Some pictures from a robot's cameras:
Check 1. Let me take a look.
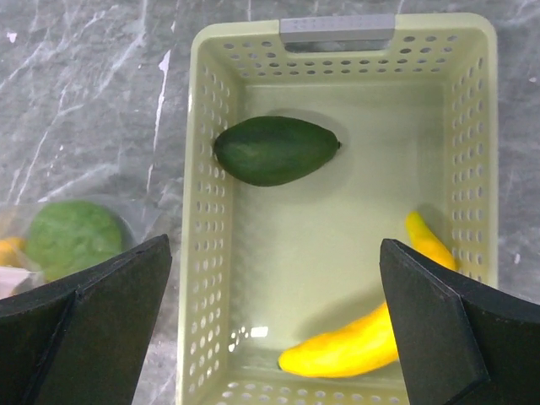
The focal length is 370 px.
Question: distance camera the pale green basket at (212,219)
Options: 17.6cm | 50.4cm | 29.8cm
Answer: 29.8cm

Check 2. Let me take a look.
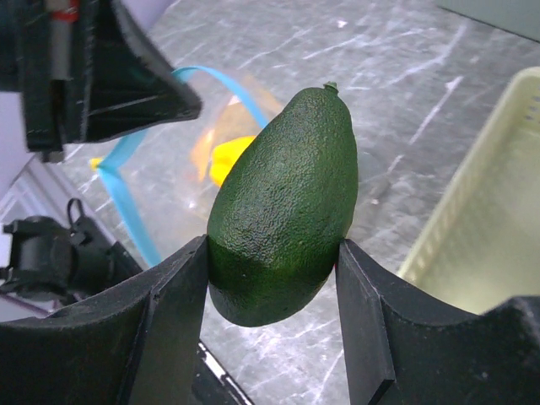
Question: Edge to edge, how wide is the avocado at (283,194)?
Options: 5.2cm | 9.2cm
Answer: 5.2cm

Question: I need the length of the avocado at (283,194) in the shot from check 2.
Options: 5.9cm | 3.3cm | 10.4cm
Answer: 10.4cm

